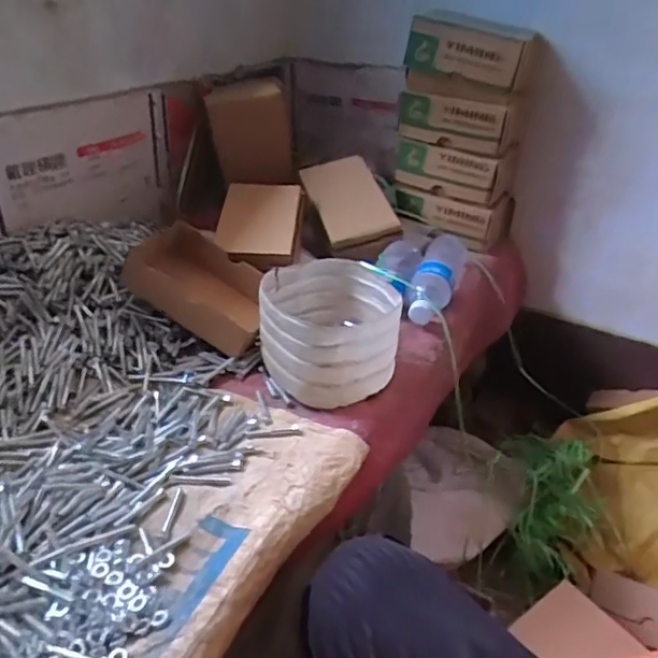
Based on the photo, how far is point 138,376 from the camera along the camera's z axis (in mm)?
746

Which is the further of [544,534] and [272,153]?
[272,153]

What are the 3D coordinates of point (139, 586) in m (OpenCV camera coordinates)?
(-0.157, 0.213, 0.495)

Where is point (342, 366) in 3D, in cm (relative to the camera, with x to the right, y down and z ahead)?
(1.5, 4.2, 67.5)

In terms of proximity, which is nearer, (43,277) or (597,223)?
(43,277)

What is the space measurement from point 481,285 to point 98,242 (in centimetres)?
64.1

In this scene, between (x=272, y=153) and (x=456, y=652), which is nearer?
(x=456, y=652)

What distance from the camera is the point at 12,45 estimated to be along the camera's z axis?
800 millimetres

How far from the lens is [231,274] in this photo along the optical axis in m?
0.870

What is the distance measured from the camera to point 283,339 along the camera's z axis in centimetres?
68.6

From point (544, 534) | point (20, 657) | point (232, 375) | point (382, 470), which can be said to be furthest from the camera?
point (544, 534)

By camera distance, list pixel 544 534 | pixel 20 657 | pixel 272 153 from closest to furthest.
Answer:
pixel 20 657 → pixel 544 534 → pixel 272 153

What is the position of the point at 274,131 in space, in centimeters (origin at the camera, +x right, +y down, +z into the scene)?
(-10.1, -36.6, 110.9)

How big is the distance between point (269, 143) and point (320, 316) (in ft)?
1.488

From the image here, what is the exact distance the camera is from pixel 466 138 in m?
1.062

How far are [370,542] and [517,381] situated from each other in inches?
38.18

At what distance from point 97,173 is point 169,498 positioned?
23.51 inches

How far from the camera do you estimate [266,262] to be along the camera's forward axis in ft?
2.851

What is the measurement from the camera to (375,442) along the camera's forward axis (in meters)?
0.681

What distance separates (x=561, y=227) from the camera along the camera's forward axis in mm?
1242

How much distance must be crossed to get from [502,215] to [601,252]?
25.8cm

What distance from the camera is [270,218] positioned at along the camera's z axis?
1.066 m

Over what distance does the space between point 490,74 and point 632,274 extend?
0.531 meters
